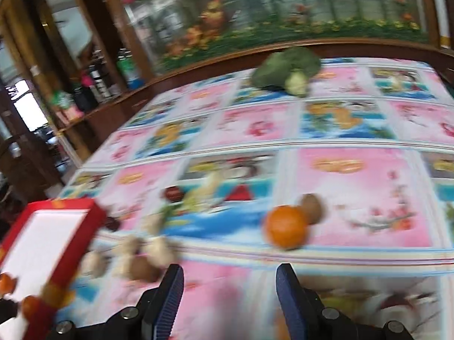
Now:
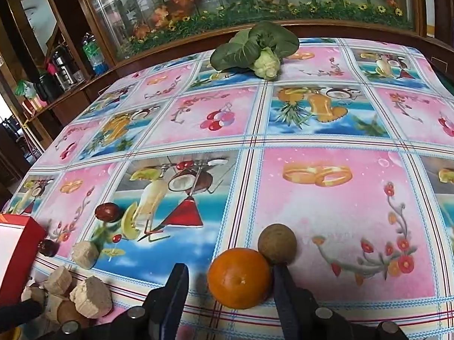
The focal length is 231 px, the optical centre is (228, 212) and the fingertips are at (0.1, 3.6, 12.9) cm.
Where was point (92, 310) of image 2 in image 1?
[163, 262]
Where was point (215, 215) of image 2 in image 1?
[263, 193]
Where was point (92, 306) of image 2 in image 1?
[163, 259]
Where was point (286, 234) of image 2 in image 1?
[316, 204]
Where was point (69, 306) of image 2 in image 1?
[140, 260]
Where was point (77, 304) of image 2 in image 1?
[149, 258]
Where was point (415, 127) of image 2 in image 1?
[419, 130]
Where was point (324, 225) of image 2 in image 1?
[344, 198]
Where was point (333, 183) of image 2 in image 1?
[351, 171]
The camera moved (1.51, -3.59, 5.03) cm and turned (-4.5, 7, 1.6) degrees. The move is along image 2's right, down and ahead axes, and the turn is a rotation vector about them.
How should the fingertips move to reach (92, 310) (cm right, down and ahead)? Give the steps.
Same point in image 1: (163, 262)
Lens distortion: too large to triangulate
Estimated depth ≈ 11.4 cm
Right of the camera ≈ -8.3 cm
Down from the camera ≈ 6.1 cm
From the fingertips = (right, down, depth) - fingertips = (-8.3, 6.1, 11.4) - (0.1, 3.6, 12.9) = (-8.4, 2.5, -1.5) cm
Is that point where the fingertips would close? no
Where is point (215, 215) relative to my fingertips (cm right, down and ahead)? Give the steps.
Same point in image 1: (263, 193)
Lens distortion: small
With the camera's turn undone = (263, 193) rotated by (4.5, -7, -1.6) degrees = (234, 174)
Parallax in y = 174 - 215 = -41 px
Pixels from centre = 174 - 212 = -38 px
Depth = (focal length × move down - pixels from centre × move ahead) / parallax = (231 × (-3.59) - (-38) × 5.03) / (-41) = (-829.29 - (-191.14)) / (-41) = -638.15 / (-41) = 15.6 cm
Right of the camera = (x - centre x) × depth / focal length = (215 - 228) × 15.6 / 231 = -0.9 cm
Down from the camera = (y - centre y) × depth / focal length = (215 - 212) × 15.6 / 231 = 0.2 cm
From the fingertips = (right, down, depth) - fingertips = (-0.9, 0.2, 15.6) - (0.1, 3.6, 12.9) = (-1.0, -3.4, 2.7) cm
Is that point where the fingertips would close? no
